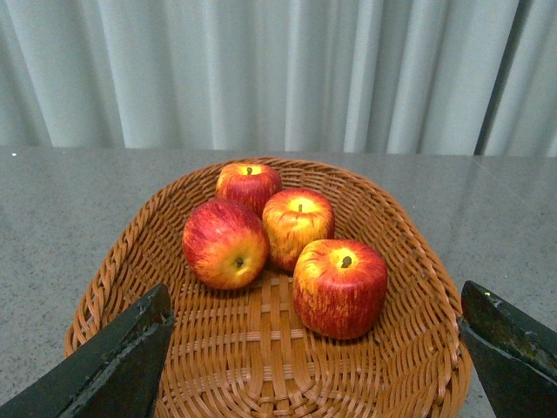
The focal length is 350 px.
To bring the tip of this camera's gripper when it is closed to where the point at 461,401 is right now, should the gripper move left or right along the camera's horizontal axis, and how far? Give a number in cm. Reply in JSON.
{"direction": "right", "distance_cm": 7.9}

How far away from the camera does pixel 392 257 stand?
0.293 m

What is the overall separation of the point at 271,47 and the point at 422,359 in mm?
536

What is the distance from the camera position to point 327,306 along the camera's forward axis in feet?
0.765

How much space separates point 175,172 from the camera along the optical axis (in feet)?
1.825

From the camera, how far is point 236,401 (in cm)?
21.8

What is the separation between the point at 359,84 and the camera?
584 mm

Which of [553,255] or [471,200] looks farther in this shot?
[471,200]

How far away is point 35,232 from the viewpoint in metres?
0.402

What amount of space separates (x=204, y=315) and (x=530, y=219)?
42.0 cm

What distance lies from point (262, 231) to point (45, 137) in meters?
0.609

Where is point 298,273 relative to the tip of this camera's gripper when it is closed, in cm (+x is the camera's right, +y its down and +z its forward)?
(0.6, 2.2, 15.0)

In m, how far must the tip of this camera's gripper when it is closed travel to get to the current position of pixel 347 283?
0.136

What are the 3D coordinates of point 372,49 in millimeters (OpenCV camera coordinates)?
(152, -265, 555)

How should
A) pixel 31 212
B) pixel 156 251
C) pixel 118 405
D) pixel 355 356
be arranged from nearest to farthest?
pixel 118 405, pixel 355 356, pixel 156 251, pixel 31 212

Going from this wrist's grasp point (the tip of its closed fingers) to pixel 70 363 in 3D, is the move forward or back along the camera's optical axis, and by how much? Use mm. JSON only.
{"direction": "back", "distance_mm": 34}

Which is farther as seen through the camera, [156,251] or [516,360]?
[156,251]

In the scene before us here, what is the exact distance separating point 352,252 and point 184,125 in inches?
20.18

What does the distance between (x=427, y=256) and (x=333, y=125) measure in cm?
44.0

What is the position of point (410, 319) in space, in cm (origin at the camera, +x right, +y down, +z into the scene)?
(9.1, 7.2, 23.8)

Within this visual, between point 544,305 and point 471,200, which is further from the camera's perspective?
point 471,200

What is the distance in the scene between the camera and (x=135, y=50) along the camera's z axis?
1.874ft

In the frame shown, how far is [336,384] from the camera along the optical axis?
0.743 feet

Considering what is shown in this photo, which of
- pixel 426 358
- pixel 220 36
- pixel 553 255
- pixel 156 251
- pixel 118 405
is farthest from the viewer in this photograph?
pixel 220 36

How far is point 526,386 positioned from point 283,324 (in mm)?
210

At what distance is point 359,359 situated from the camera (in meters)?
0.243

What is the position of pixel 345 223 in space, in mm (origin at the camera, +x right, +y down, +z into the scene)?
(73, 10, 372)
